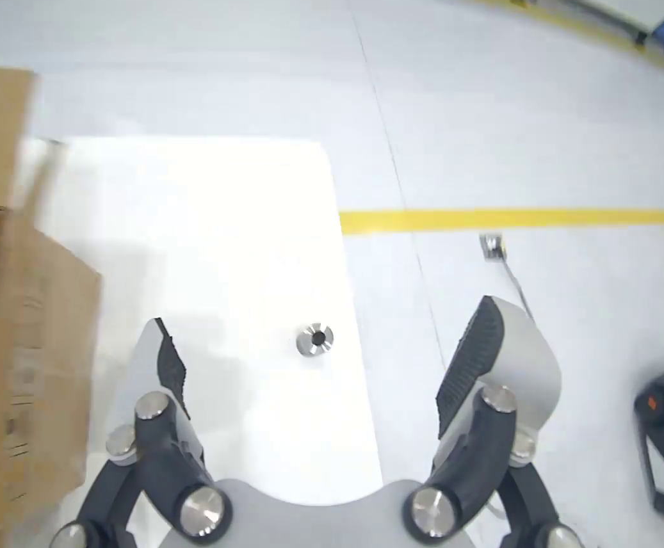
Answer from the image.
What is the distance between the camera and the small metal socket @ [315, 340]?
36.3cm
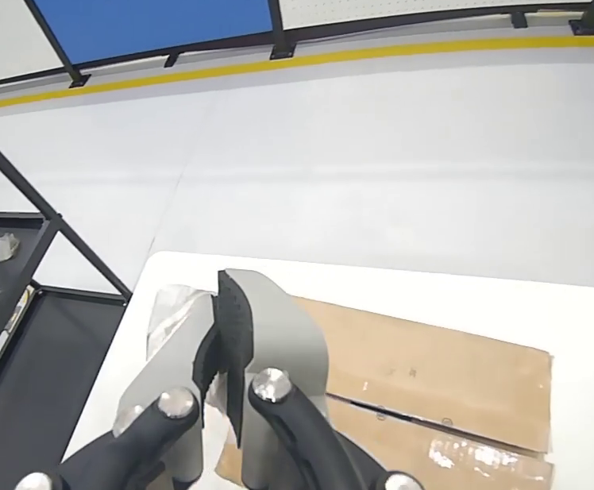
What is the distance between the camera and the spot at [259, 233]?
158.6cm
